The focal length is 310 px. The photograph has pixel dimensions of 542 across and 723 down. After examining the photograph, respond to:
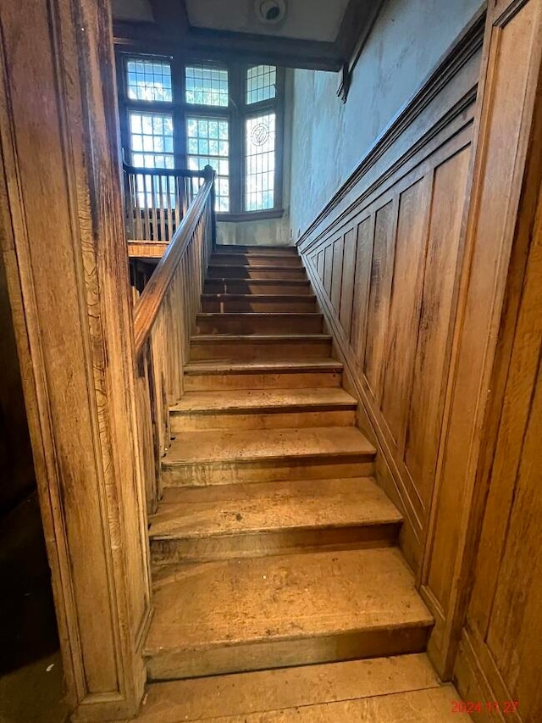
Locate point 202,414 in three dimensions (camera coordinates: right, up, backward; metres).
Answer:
(-0.40, -0.31, -1.82)

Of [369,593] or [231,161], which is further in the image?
[231,161]

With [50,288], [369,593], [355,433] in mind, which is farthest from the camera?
[355,433]

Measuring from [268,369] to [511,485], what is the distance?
4.86 ft

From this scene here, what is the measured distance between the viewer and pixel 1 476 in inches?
72.3

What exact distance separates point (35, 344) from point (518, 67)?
131 centimetres

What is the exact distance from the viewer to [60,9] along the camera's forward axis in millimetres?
625

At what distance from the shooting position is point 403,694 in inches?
39.1

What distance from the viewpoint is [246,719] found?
3.03 feet

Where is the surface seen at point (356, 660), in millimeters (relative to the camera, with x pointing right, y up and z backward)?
(300, -1045, -1090)

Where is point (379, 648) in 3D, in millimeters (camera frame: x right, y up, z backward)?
(384, -1012, -1100)

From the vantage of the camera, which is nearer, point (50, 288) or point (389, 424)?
point (50, 288)

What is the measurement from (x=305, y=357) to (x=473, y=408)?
163 centimetres

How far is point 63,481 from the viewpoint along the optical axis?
0.80 metres

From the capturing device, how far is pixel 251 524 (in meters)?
1.32

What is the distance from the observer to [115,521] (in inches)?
33.2

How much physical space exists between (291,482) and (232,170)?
6873mm

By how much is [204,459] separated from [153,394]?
431 millimetres

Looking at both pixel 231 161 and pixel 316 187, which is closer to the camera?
pixel 316 187

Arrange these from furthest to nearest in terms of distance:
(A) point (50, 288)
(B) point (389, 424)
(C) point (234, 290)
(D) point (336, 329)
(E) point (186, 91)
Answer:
(E) point (186, 91)
(C) point (234, 290)
(D) point (336, 329)
(B) point (389, 424)
(A) point (50, 288)

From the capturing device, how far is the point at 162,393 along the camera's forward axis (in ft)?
4.96

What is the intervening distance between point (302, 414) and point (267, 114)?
22.1ft

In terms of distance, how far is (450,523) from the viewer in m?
1.01
